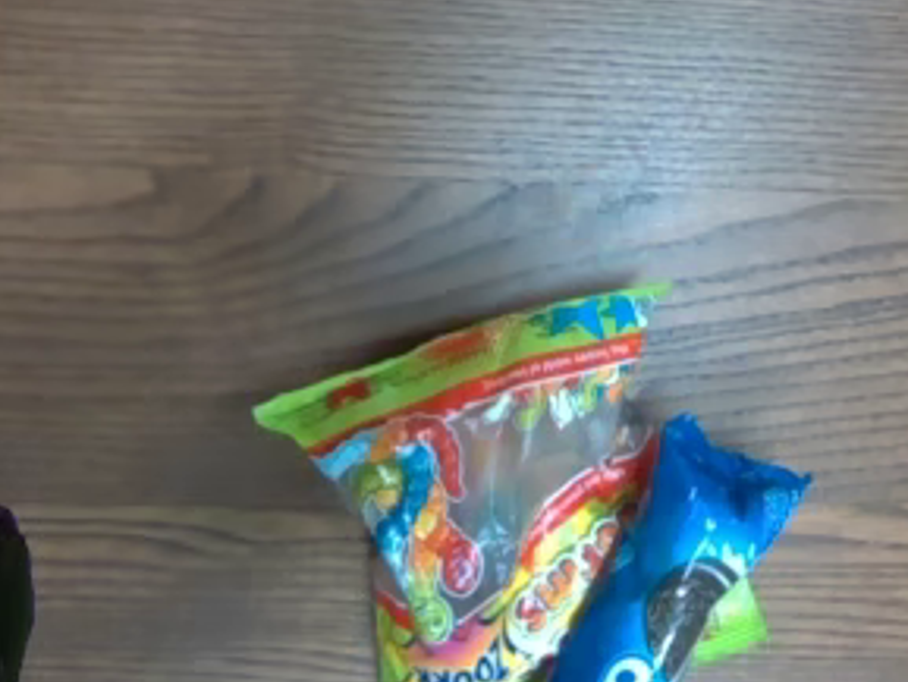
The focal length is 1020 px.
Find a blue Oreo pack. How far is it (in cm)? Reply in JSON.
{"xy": [724, 498], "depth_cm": 34.2}
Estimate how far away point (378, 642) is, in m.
0.36
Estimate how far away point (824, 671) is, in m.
0.40
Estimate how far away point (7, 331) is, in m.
0.37
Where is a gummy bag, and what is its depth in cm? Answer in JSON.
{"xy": [479, 441], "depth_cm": 32.9}
